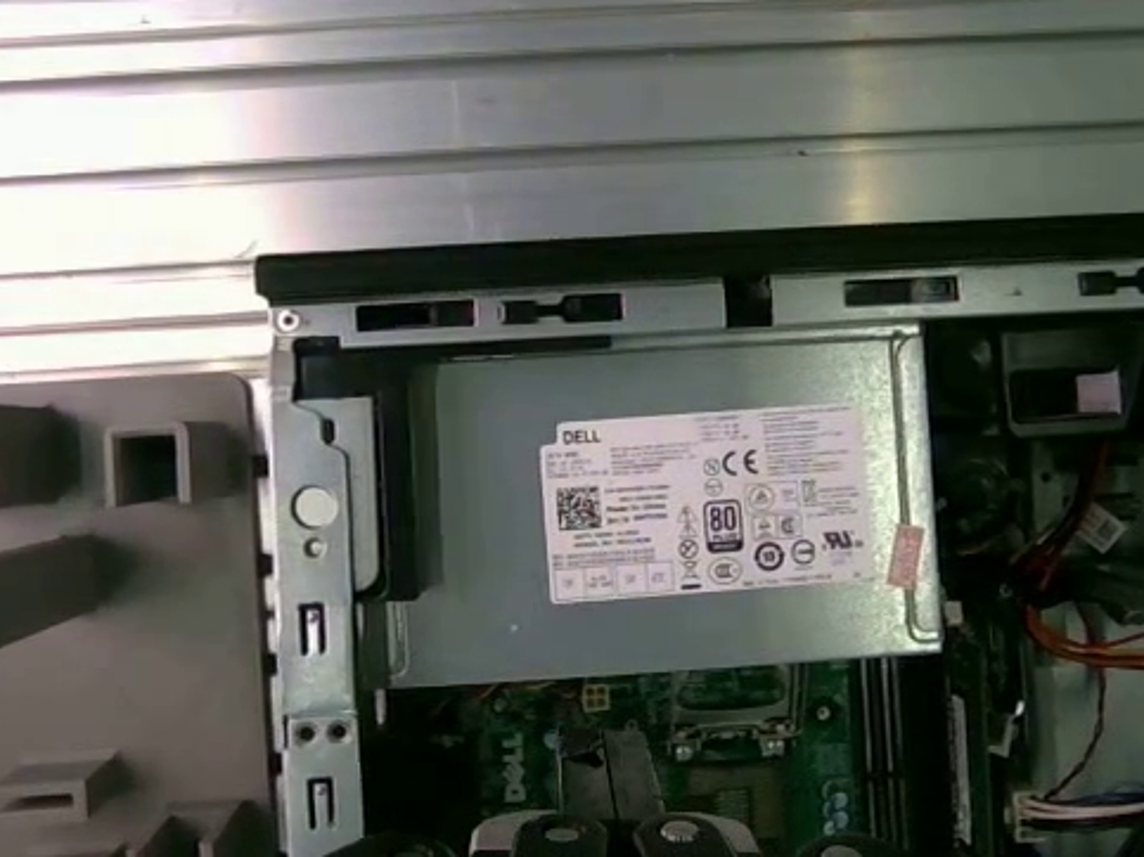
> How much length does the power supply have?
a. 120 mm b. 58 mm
a
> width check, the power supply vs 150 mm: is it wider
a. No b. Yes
a
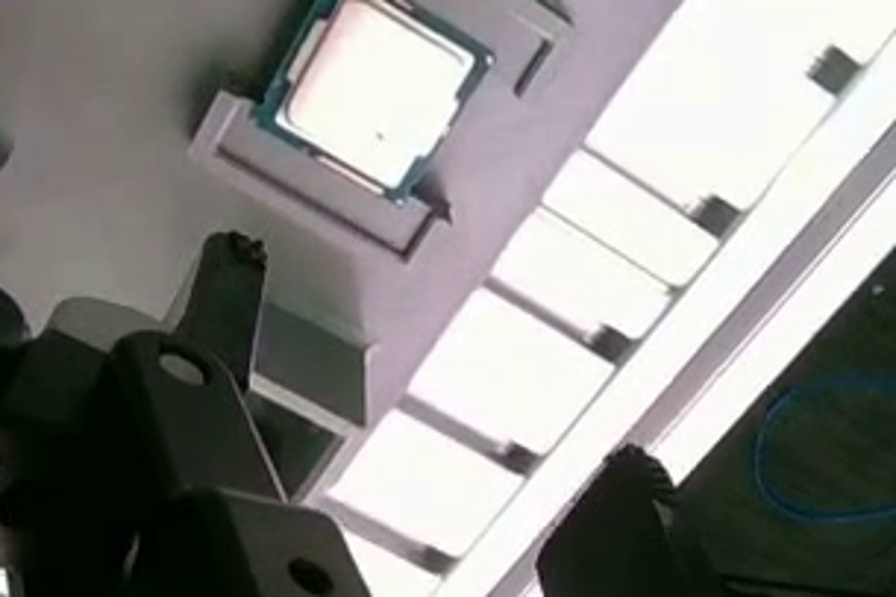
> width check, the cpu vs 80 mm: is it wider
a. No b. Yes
a
